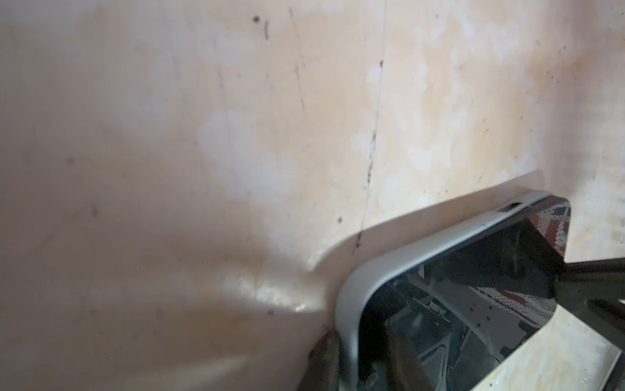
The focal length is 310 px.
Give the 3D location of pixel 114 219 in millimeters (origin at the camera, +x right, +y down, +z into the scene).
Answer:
(-37, 4, 67)

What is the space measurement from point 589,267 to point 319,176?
0.17m

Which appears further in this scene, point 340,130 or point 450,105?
point 450,105

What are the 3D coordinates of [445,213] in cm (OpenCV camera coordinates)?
(5.4, 0.7, 11.8)

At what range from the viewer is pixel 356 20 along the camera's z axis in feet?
0.27

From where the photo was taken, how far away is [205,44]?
2.62 inches

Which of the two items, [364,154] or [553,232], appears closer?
[364,154]

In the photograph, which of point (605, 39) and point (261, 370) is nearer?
point (261, 370)

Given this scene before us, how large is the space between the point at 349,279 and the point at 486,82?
0.304ft

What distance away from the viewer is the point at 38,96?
5.8cm

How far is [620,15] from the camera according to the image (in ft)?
0.61

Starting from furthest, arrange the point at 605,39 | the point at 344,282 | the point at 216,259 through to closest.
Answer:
the point at 605,39 > the point at 344,282 > the point at 216,259

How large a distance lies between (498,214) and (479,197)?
10 millimetres

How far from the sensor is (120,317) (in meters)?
0.07

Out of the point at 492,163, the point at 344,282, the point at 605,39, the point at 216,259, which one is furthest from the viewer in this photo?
the point at 605,39

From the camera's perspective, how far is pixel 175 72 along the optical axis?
65 mm

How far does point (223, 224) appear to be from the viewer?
0.254 feet

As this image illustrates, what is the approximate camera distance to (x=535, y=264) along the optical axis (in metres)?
0.14

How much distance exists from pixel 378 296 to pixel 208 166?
5.8 centimetres

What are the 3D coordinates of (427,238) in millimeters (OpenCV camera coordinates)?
(42, 15, 108)

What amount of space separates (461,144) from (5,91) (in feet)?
0.40

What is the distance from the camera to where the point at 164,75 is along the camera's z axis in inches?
2.55

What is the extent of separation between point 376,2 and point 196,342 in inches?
3.74
